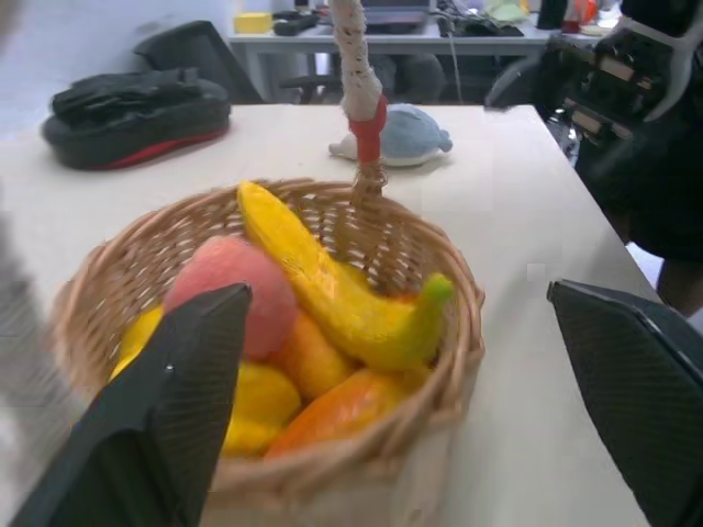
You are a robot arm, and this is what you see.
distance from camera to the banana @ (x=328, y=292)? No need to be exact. 9 inches
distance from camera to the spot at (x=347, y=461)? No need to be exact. 5 inches
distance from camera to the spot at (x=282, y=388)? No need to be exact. 8 inches
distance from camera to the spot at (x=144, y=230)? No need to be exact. 9 inches
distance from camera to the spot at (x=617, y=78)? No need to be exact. 9 inches
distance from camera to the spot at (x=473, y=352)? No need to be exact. 6 inches
